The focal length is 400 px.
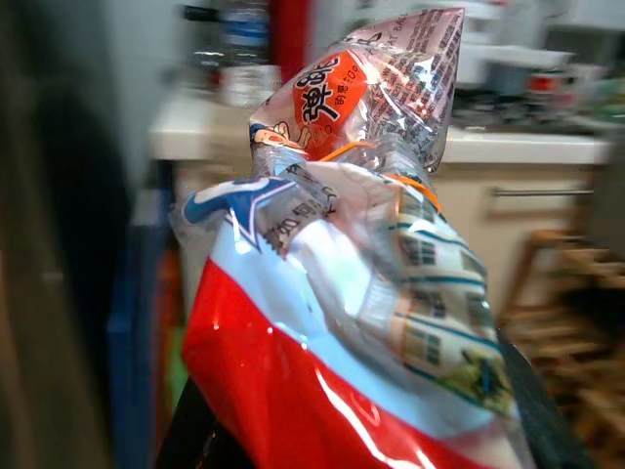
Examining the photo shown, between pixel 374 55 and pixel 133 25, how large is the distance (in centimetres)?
92.9

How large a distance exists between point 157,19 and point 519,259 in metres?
0.905

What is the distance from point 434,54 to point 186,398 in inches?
4.06

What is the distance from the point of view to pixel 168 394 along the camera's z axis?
528 millimetres

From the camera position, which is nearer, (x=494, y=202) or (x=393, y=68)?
(x=393, y=68)

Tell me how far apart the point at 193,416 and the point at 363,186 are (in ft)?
0.153

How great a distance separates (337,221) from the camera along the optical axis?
0.215 ft

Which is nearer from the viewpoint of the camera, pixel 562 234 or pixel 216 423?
pixel 216 423

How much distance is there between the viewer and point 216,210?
0.205 feet

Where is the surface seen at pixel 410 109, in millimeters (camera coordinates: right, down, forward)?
(24, -32, 101)

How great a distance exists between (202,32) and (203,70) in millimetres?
124

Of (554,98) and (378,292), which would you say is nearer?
(378,292)

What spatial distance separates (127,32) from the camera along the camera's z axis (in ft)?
2.763

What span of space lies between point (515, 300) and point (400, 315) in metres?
0.850

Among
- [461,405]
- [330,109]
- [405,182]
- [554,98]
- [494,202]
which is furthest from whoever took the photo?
[554,98]

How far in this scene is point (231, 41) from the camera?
58.1cm

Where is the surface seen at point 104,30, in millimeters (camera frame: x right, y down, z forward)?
(-437, -428, 813)

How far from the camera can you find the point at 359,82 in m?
0.104

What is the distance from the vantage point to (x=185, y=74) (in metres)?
0.902

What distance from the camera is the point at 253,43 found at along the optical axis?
0.585 meters

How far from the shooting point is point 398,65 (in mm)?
106

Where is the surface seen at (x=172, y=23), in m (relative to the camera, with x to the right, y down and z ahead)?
(-0.313, -0.466, 0.857)

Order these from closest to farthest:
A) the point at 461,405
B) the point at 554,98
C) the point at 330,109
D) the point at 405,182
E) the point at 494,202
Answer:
1. the point at 461,405
2. the point at 405,182
3. the point at 330,109
4. the point at 494,202
5. the point at 554,98
